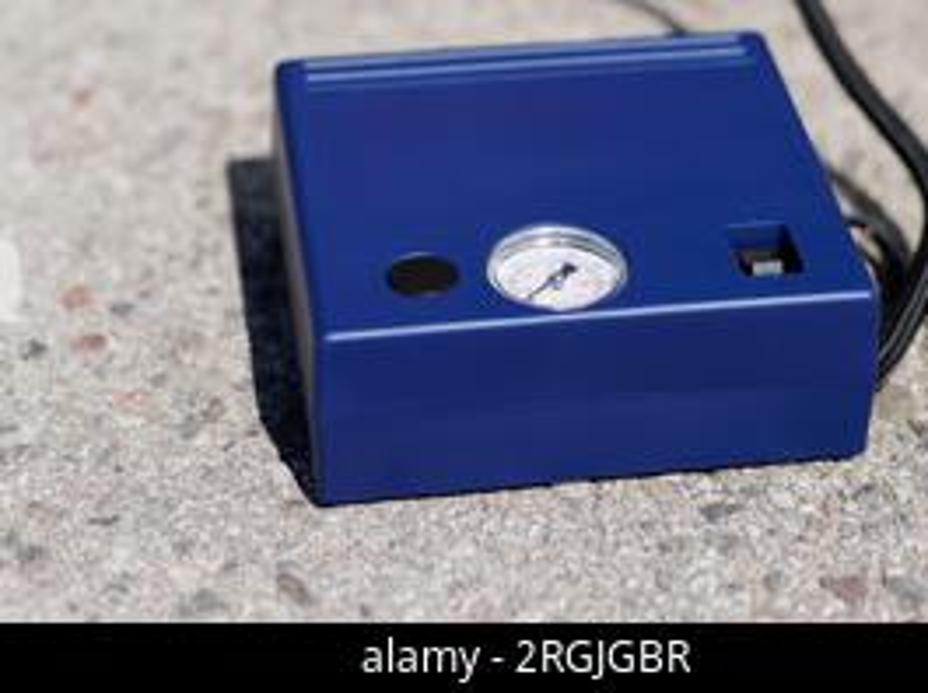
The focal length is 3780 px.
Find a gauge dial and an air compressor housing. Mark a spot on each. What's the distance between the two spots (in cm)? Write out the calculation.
Gauge dial: pixel (558, 267), depth: about 136.2 cm
Air compressor housing: pixel (565, 267), depth: about 136.3 cm
Difference in the image plane: about 0.3 cm
Depth difference = 136.3 - 136.2 = 0.1 cm
Straight-line distance = sqrt(difference in the image plane^2 + depth difference^2) = sqrt(0.3^2 + 0.1^2) = 0.3 cm
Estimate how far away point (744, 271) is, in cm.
136.7
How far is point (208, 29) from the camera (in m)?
1.635
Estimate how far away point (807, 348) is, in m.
1.347
